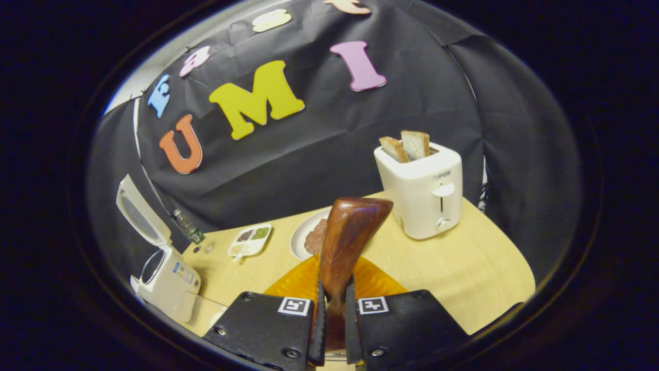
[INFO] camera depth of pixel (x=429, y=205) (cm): 23.0
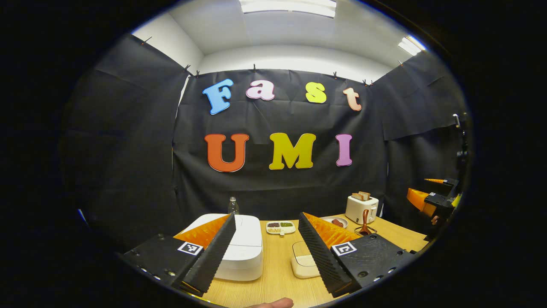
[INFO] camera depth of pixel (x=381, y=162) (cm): 83.0
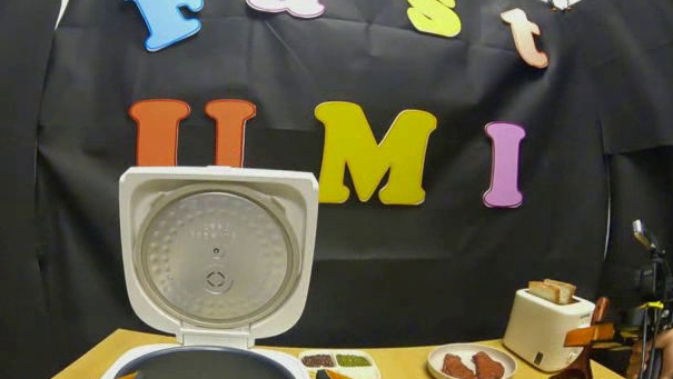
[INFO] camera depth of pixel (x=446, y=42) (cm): 92.4
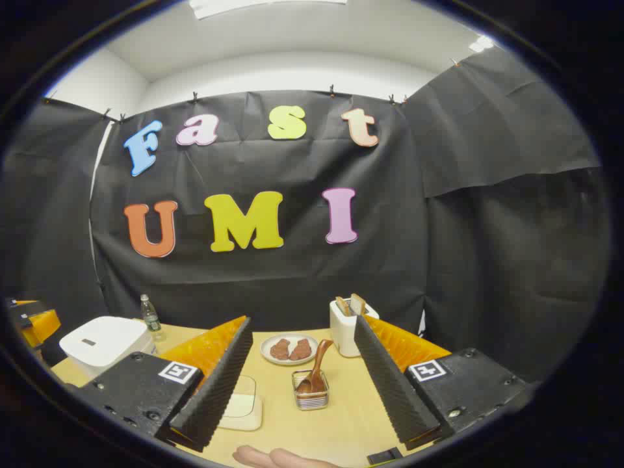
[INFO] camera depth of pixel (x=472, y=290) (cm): 71.6
